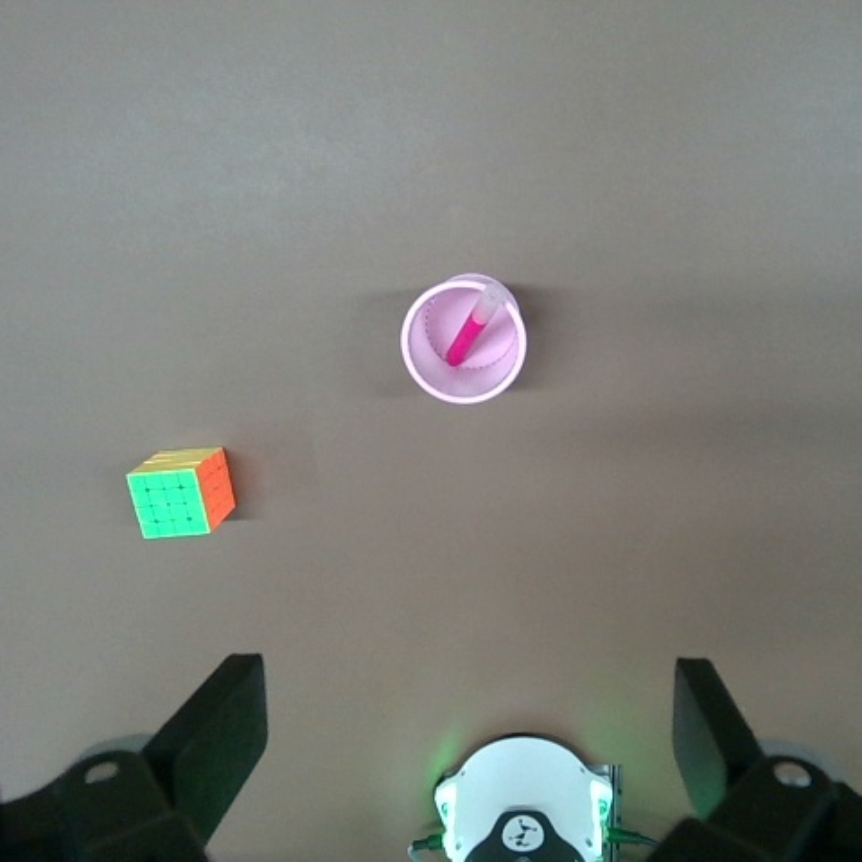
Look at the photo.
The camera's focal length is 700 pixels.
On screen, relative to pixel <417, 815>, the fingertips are higher.
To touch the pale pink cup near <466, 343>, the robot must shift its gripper 2.9cm left, 10.3cm up and 41.4cm forward.
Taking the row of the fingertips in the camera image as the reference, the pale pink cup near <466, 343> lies above it.
